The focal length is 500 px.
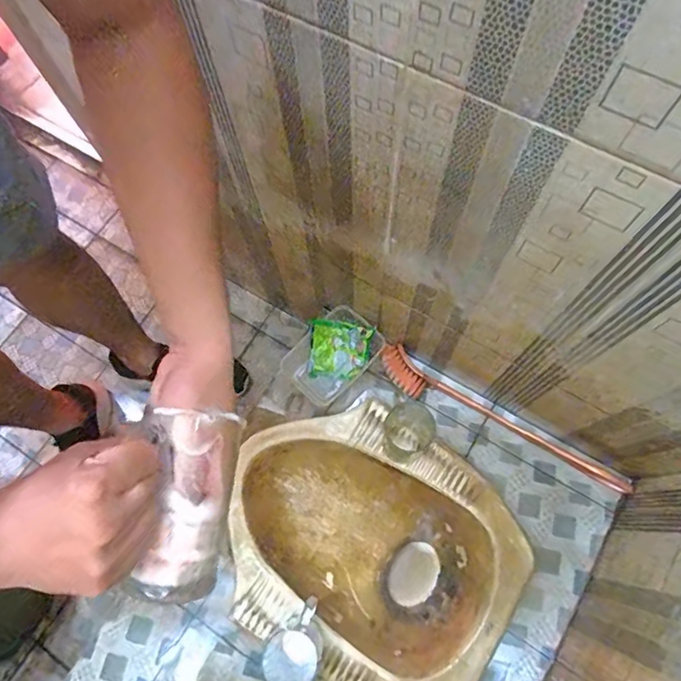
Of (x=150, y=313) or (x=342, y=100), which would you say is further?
(x=150, y=313)

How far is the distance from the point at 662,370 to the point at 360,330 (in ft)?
1.542

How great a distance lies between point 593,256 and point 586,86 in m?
0.172

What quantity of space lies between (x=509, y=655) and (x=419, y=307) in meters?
0.552

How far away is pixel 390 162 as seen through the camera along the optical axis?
0.495m

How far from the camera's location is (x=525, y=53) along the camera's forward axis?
327mm

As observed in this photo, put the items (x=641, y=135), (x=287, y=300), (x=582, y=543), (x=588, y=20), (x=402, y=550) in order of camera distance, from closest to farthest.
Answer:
(x=588, y=20) → (x=641, y=135) → (x=582, y=543) → (x=402, y=550) → (x=287, y=300)

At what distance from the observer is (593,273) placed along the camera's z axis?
476 millimetres

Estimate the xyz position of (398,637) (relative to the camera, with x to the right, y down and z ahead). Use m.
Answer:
(0.094, 0.480, 0.797)

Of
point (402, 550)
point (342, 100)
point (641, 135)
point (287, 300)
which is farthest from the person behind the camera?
point (287, 300)

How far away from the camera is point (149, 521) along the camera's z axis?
1.054ft

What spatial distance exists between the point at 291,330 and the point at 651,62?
0.899 meters

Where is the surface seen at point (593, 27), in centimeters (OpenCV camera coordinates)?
(14.7, -18.2, 29.1)

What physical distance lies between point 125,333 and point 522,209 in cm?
72.8

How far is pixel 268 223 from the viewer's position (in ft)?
2.627

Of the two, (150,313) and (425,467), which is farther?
(150,313)

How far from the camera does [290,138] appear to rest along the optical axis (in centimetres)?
56.0

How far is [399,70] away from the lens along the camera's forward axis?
39.3cm

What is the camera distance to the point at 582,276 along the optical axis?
1.592 feet

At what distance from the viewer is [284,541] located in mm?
852

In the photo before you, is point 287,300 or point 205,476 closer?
point 205,476

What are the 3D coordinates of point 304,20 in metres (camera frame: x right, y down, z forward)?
(-0.030, -0.260, 0.406)

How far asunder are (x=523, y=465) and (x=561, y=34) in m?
0.701
